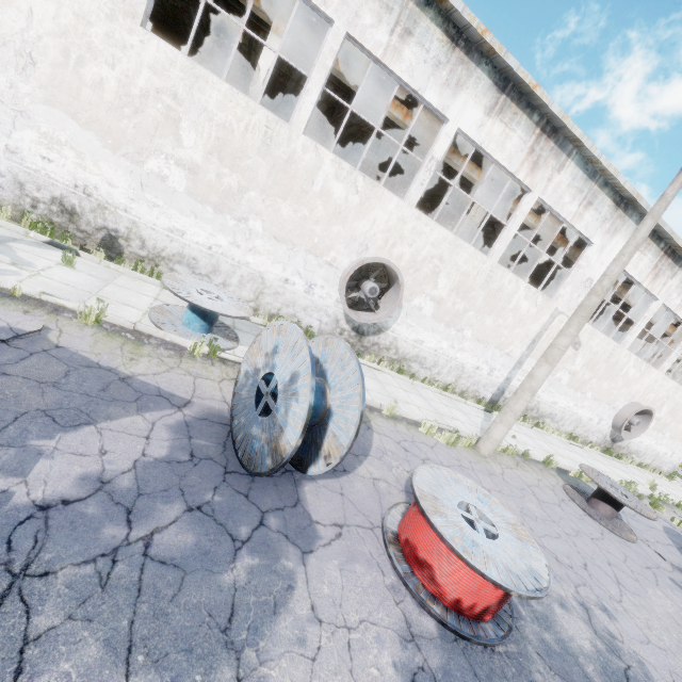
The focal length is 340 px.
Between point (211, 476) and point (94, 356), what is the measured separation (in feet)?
9.35

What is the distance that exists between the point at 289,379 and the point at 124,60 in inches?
351

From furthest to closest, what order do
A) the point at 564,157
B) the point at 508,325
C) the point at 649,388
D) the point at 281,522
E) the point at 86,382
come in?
1. the point at 649,388
2. the point at 508,325
3. the point at 564,157
4. the point at 86,382
5. the point at 281,522

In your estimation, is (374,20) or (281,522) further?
(374,20)

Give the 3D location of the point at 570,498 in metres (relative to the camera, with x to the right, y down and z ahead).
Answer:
(6.82, 4.67, 10.13)

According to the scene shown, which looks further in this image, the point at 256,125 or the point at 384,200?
the point at 384,200

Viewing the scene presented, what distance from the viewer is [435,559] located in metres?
4.31

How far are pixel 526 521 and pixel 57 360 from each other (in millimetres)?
9274

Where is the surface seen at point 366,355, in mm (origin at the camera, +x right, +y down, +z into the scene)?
(924, 531, 12578)

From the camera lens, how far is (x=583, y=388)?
1716 centimetres

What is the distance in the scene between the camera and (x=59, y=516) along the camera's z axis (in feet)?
10.1

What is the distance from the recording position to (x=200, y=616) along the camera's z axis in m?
2.93

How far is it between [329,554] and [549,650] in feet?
10.6

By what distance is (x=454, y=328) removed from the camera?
44.2 ft

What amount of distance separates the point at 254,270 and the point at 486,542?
898 centimetres

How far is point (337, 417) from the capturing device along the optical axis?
4.73m

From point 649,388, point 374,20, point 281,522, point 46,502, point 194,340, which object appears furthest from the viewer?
point 649,388

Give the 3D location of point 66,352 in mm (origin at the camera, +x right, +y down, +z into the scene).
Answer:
(-4118, 168, 5117)

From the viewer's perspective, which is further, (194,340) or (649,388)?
(649,388)

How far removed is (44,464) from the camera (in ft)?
11.3

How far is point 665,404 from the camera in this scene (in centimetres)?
1980

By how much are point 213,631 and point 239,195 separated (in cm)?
952

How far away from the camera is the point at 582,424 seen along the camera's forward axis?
1834 cm
